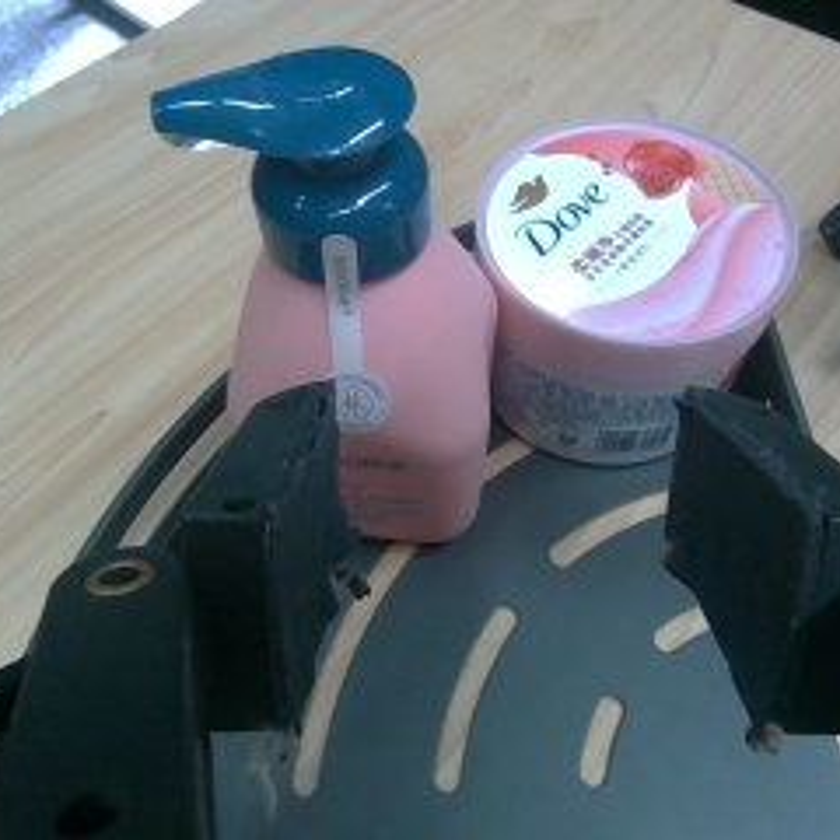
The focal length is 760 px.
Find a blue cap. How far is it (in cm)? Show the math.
Position in the image: (309, 106)
Edges: (276, 59), (310, 276)
Apparent span = √((310 - 276)² + (276 - 59)²) = 220 px
Actual span ≈ 4.2 cm
Distance from the camera = focal length · actual span / apparent span = 760 · 4.2 / 220 = 14.5 cm
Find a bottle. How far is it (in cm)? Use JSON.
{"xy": [369, 309], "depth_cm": 16.7}
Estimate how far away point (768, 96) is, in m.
0.373
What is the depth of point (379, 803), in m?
0.211
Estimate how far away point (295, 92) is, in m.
0.144
